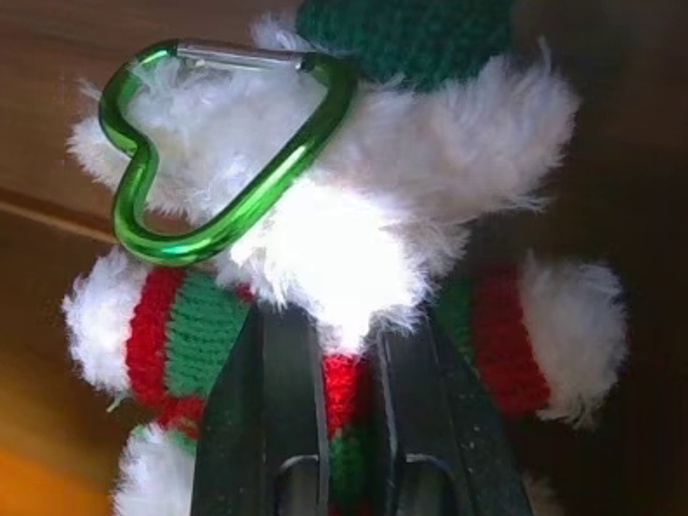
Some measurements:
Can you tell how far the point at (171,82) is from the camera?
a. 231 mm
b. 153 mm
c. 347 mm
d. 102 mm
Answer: d
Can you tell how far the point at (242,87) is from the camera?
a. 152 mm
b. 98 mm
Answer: b
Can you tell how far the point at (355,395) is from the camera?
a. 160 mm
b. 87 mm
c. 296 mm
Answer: b
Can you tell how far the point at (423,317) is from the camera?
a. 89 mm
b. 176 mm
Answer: a
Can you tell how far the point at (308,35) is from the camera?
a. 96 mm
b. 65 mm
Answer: a
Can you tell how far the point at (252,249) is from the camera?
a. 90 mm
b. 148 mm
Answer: a
